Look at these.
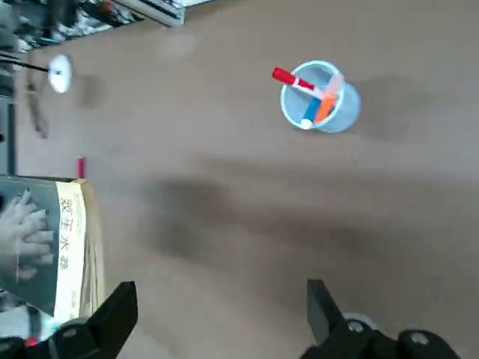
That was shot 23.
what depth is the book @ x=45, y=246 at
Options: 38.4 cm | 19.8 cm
38.4 cm
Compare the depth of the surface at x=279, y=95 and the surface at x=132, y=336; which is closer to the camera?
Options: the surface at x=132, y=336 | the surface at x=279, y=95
the surface at x=279, y=95
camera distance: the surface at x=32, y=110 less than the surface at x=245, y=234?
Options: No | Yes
No
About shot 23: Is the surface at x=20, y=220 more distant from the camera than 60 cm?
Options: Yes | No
No
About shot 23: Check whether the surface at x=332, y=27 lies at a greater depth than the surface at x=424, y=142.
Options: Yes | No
Yes
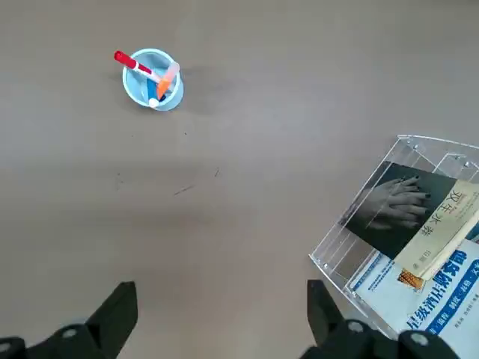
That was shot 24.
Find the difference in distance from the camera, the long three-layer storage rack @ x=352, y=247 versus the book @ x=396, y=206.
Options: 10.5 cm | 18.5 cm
10.5 cm
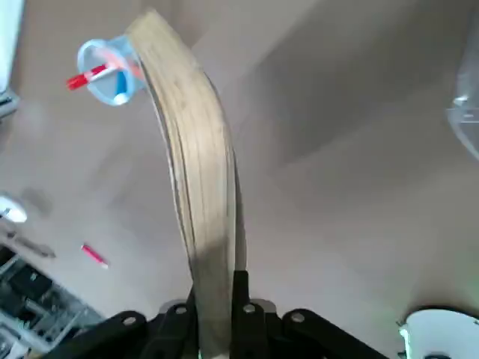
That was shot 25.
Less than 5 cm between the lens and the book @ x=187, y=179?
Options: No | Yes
No
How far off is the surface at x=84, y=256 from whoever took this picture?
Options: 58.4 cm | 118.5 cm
118.5 cm
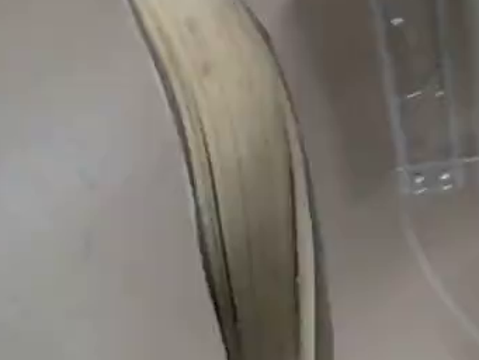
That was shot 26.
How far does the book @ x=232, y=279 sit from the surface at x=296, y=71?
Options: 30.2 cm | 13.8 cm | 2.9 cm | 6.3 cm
30.2 cm
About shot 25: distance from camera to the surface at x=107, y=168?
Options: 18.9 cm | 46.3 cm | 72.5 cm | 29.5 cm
72.5 cm
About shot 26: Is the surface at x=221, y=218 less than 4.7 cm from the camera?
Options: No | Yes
No
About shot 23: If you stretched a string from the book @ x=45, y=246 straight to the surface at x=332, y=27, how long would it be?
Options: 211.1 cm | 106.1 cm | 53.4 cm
53.4 cm
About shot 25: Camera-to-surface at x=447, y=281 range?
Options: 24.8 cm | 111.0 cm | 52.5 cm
52.5 cm
